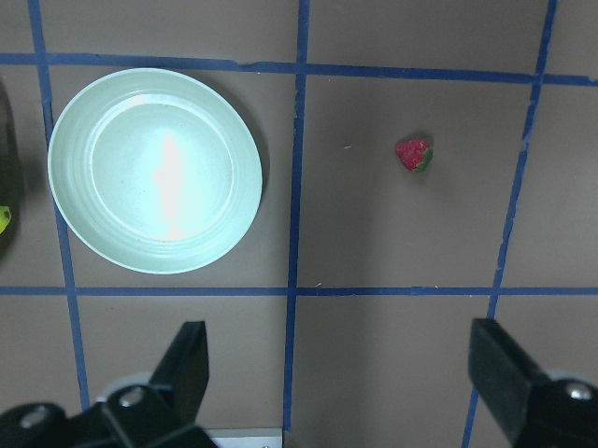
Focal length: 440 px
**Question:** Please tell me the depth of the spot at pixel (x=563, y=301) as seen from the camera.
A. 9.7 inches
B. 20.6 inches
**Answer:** B

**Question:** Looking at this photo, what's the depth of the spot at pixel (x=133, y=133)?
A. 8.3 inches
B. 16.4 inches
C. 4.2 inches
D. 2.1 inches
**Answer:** B

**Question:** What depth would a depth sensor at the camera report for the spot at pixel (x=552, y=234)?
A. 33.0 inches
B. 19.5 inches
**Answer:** B

